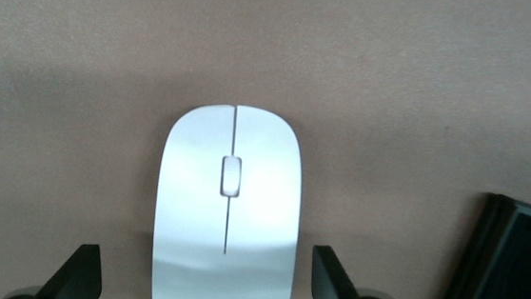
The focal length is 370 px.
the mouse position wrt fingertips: Right: 0.9 cm; up: 2.5 cm; back: 2.6 cm
